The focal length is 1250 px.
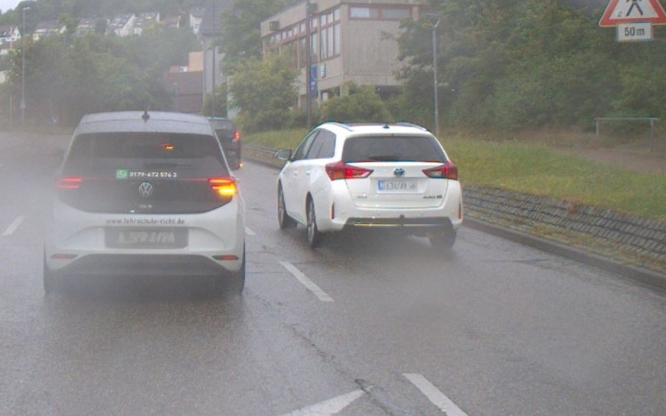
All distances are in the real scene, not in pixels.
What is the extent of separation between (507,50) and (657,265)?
3476 centimetres

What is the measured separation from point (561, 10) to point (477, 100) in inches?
172

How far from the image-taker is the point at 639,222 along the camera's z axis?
15.4 m

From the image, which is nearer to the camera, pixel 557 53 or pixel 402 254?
pixel 402 254

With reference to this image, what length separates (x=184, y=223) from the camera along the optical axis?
32.8 feet

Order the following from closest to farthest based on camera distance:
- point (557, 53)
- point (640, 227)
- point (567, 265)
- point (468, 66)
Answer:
point (567, 265) < point (640, 227) < point (557, 53) < point (468, 66)

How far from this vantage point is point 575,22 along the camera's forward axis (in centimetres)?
4579

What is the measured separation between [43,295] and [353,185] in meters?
4.78

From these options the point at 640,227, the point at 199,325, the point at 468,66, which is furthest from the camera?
the point at 468,66

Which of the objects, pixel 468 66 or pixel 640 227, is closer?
pixel 640 227

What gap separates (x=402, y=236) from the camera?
14719 millimetres

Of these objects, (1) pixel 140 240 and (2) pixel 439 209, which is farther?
(2) pixel 439 209

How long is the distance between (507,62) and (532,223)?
1223 inches

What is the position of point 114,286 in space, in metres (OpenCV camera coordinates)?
(-1.75, 0.61, 10.01)

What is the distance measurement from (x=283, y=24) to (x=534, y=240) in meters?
59.2

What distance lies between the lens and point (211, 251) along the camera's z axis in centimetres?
1009

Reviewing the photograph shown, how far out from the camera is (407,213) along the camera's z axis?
552 inches

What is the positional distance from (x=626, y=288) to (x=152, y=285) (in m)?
4.57

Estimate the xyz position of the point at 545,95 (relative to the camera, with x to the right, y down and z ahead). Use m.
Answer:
(7.24, -3.70, 44.04)

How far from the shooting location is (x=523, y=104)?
44.5 meters

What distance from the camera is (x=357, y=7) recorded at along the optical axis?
6438 cm

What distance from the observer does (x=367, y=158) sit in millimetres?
14004

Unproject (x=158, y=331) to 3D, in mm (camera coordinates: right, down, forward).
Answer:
(-1284, 865, 9242)
